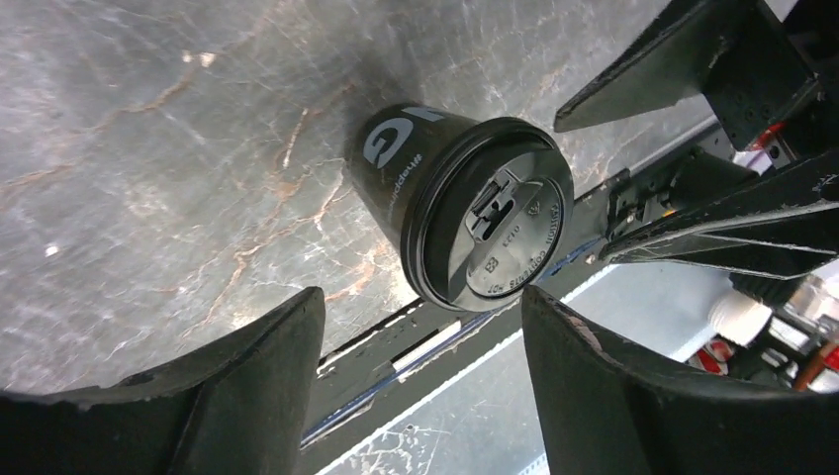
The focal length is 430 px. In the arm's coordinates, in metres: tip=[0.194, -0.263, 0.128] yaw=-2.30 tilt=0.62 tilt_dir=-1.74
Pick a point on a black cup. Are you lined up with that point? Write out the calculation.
Black cup: at (464, 185)
Going straight down, the gripper lands at: (307, 172)
Gap right in the picture ≈ 0.030 m
Gap up in the picture ≈ 0.027 m (measured in the arm's xy plane; from this camera angle, the point appears below the landing spot)
Picture right, in the arm's axes = (cos(yaw), sin(yaw)) = (cos(-2.30), sin(-2.30)) = (-0.666, -0.746)
Picture up, in the arm's axes = (-sin(yaw), cos(yaw)) = (0.746, -0.666)
Move = gap right × picture right + gap up × picture up = 0.030 × (-0.666, -0.746) + 0.027 × (0.746, -0.666) = (0.000, -0.040) m
Goal = tip + move = (0.194, -0.263) + (0.000, -0.040) = (0.194, -0.303) m
Length of the move = √(0.000² + (-0.040)²) = 0.040 m
Lined up (within 0.02 m)? 0.040 ≥ 0.02, so no
